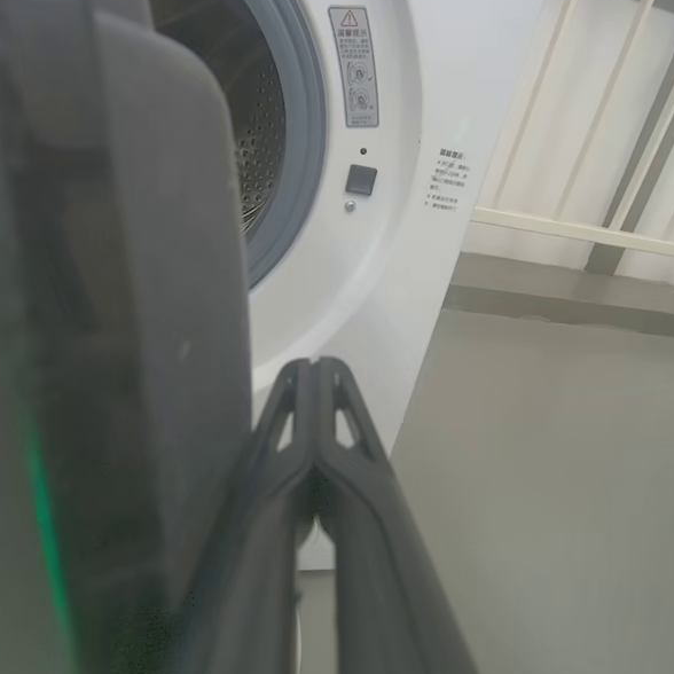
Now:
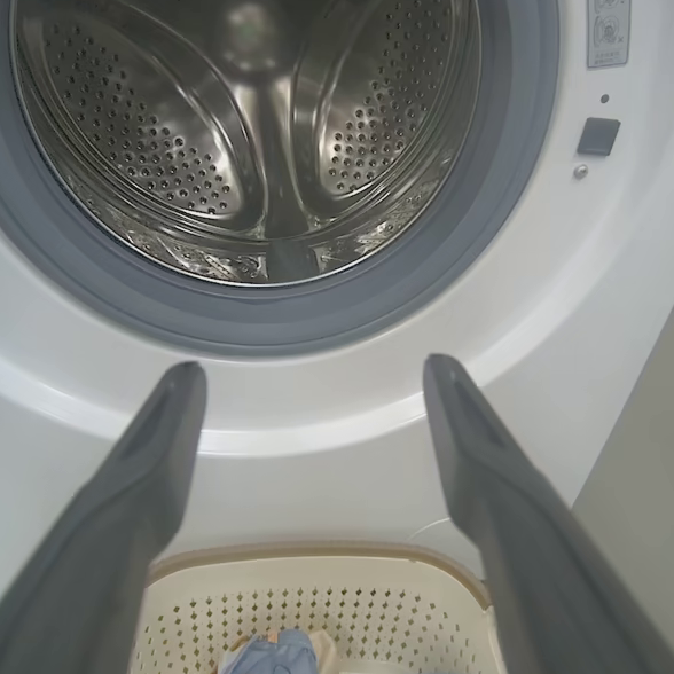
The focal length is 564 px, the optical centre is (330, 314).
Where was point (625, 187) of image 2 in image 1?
[386, 222]
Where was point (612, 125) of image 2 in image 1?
[371, 172]
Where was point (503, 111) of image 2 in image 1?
[283, 153]
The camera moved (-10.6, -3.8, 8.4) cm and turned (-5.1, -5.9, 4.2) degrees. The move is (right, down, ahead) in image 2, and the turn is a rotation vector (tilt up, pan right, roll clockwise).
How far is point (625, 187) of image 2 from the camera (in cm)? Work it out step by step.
Match in image 1: (386, 222)
Lens distortion: small
Corrected for the turn = (386, 222) rotated by (5.1, 5.9, -4.2) degrees = (438, 162)
Shift in x = 438 - 625 = -187 px
Pixels from centre = 438 - 330 = 108 px
Depth = (focal length · move right - pixels from centre · move ahead) / shift = (564 · (-10.6) - 108 · 8.4) / (-187) = (-5978.4 - 907.2) / (-187) = -6885.6 / (-187) = 36.8 cm
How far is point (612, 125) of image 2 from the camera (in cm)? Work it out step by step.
Match in image 1: (371, 172)
Lens distortion: small
Corrected for the turn = (371, 172) rotated by (5.1, 5.9, -4.2) degrees = (419, 110)
Shift in x = 419 - 612 = -193 px
Pixels from centre = 419 - 330 = 89 px
Depth = (focal length · move right - pixels from centre · move ahead) / shift = (564 · (-10.6) - 89 · 8.4) / (-193) = (-5978.4 - 747.6) / (-193) = -6726 / (-193) = 34.8 cm
